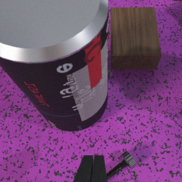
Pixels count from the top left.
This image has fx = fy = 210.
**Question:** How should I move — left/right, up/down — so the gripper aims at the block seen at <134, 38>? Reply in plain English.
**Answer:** Depth aside, aligning with the block seen at <134, 38> needs a move of 3.5 cm right and 5.8 cm up.

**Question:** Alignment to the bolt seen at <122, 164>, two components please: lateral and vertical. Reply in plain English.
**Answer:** Before approaching the bolt seen at <122, 164>, the arm must first move 2.1 cm right and 3.5 cm down.

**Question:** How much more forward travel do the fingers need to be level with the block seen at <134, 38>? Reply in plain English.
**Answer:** Looking down the gripper's axis, the fingertips are behind the block seen at <134, 38> by 10.9 cm.

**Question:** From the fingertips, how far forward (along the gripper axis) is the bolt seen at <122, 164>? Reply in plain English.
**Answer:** Measured along the approach axis, the fingertips are short of the bolt seen at <122, 164> by 3.5 cm.

